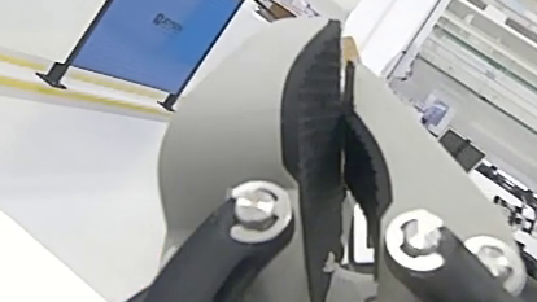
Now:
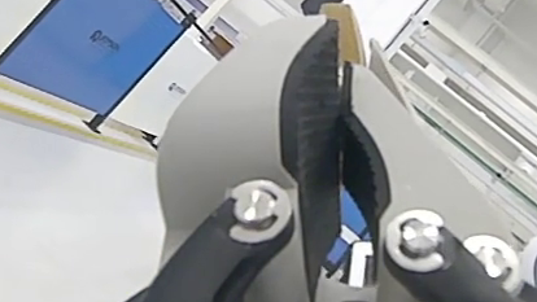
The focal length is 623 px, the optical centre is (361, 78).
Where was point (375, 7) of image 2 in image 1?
out of view
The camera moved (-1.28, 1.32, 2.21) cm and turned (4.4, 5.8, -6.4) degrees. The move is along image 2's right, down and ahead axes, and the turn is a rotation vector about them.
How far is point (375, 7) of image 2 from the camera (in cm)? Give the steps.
In image 1: out of view, so can't triangulate
Estimated depth ≈ 588.3 cm
